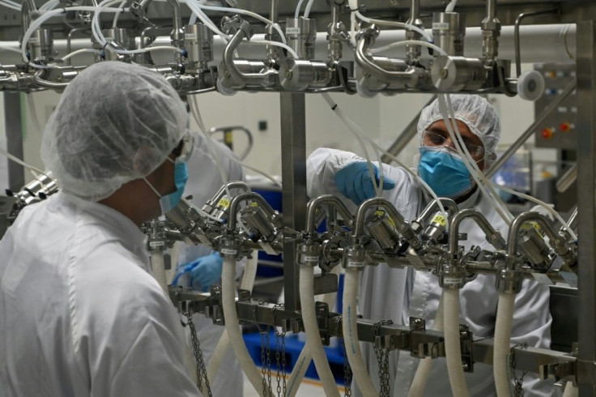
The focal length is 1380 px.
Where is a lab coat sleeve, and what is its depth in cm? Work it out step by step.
Pixel: (341, 159)
Edge pixels: (306, 167), (418, 193)
Span in the image = sqrt((418 - 306)^2 + (193 - 167)^2) = 115 px
Real span ≈ 37.2 cm
Depth = focal length * real span / span in the image = 1380 * 37.2 / 115 = 446.4 cm
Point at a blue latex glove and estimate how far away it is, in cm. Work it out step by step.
Pixel: (359, 181)
Edge pixels: (335, 179), (394, 185)
Span in the image = sqrt((394 - 335)^2 + (185 - 179)^2) = 59 px
Real span ≈ 18.4 cm
Depth = focal length * real span / span in the image = 1380 * 18.4 / 59 = 430.4 cm
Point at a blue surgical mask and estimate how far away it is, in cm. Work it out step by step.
Pixel: (179, 184)
Edge pixels: (161, 214), (184, 161)
Span in the image = sqrt((184 - 161)^2 + (214 - 161)^2) = 58 px
Real span ≈ 15.0 cm
Depth = focal length * real span / span in the image = 1380 * 15.0 / 58 = 356.9 cm
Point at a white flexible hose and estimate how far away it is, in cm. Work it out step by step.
Pixel: (234, 324)
Edge pixels: (224, 258), (258, 392)
Span in the image = sqrt((258 - 224)^2 + (392 - 258)^2) = 138 px
Real span ≈ 40.8 cm
Depth = focal length * real span / span in the image = 1380 * 40.8 / 138 = 408.0 cm
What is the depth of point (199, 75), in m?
3.91
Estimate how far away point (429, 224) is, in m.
3.84
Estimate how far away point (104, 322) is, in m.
3.30
